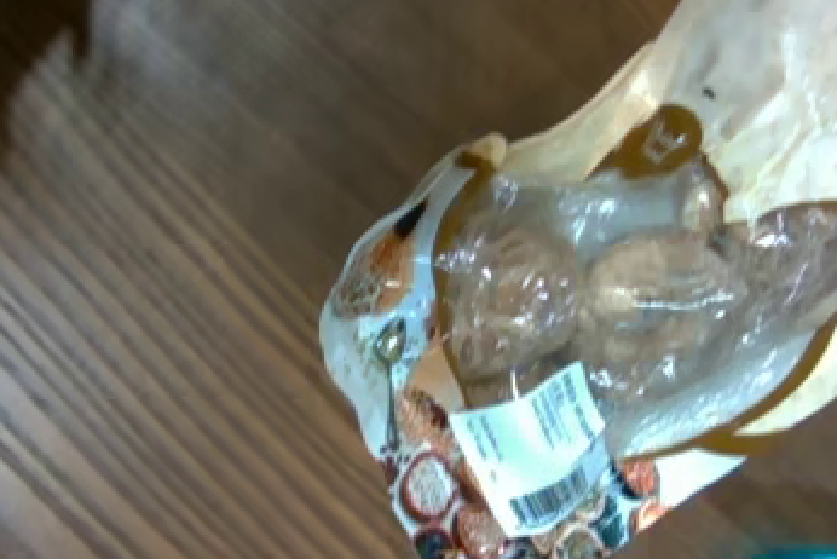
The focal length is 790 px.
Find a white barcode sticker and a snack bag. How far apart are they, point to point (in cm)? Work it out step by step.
White barcode sticker: pixel (530, 441), depth: about 21.0 cm
Snack bag: pixel (649, 274), depth: about 20.1 cm
Gap in the image plane: about 5.2 cm
Depth gap = 21.0 - 20.1 = 0.9 cm
Straight-line distance = sqrt(gap in the image plane^2 + depth gap^2) = sqrt(5.2^2 + 0.9^2) = 5.3 cm
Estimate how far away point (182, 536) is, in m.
0.235
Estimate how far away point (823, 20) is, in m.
0.184
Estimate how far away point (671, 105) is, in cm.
20.9
